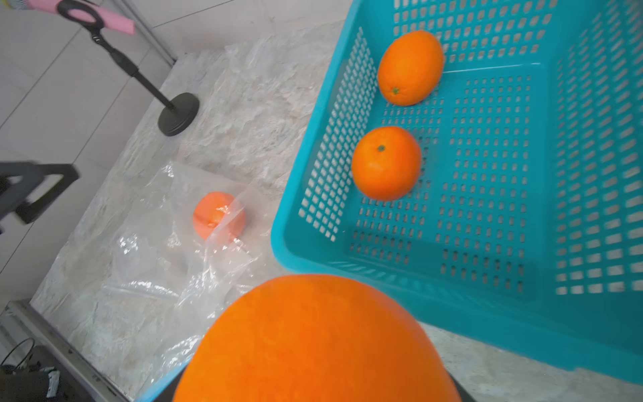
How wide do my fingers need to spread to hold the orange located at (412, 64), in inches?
3
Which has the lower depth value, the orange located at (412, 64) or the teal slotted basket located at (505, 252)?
teal slotted basket
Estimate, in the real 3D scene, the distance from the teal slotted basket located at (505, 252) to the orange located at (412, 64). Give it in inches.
9
